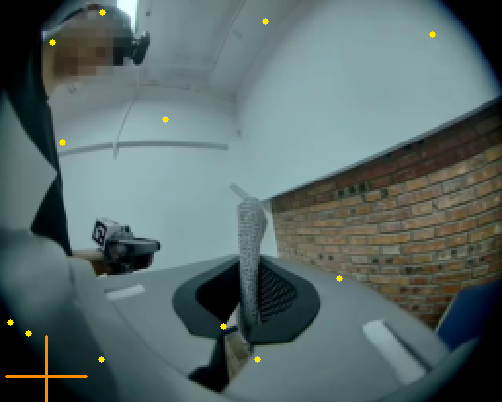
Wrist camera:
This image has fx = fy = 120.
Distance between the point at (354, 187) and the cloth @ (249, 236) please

0.747 metres

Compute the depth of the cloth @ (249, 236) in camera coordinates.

0.068 metres

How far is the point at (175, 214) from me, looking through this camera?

0.940 metres

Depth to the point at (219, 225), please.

1.095 metres

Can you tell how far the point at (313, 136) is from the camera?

0.590 metres

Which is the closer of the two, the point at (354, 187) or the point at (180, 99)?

the point at (354, 187)

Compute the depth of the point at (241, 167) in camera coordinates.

1.286 metres

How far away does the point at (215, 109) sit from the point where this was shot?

1.299 metres

